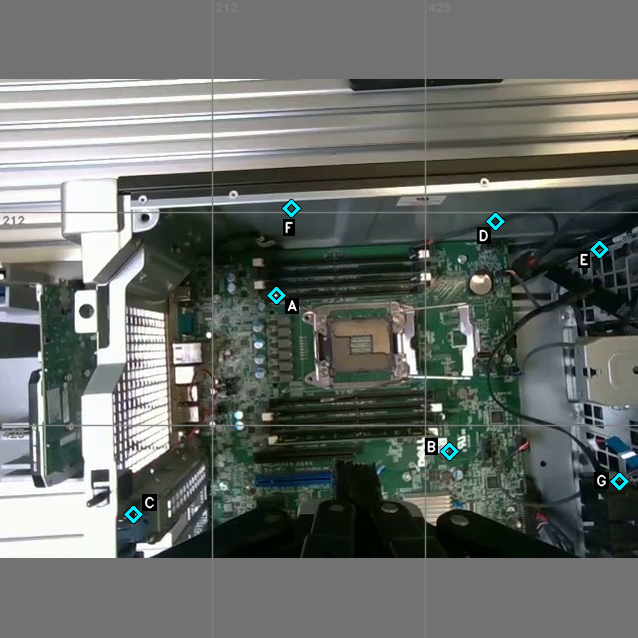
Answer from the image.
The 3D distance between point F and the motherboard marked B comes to 25.7 cm.
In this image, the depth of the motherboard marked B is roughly 35.2 cm.
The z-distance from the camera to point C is 23.8 cm.
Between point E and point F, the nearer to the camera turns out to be point F.
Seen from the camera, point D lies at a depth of 29.9 cm.
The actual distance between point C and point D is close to 32.3 cm.
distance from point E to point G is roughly 19.1 cm
